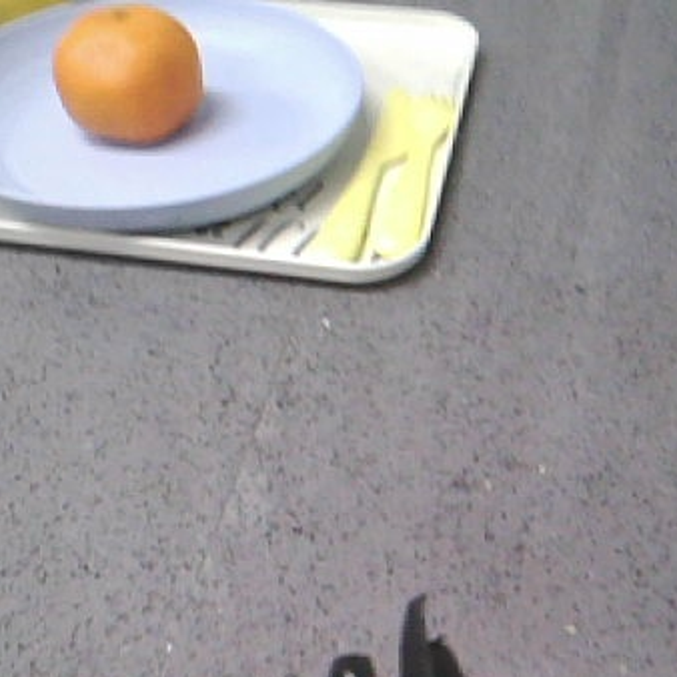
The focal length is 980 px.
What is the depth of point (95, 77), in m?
0.484
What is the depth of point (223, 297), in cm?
44.6
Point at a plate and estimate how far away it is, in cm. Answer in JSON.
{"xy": [277, 111], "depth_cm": 55.9}
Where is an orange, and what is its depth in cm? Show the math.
Location: (127, 61)
Edge pixels: (55, 74), (201, 74)
Size in pixels = 201 - 55 = 146 px
Physical size ~ 7.2 cm
Depth = focal length * physical size / size in pixels = 980 * 7.2 / 146 = 48.3 cm
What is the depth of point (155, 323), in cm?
43.4
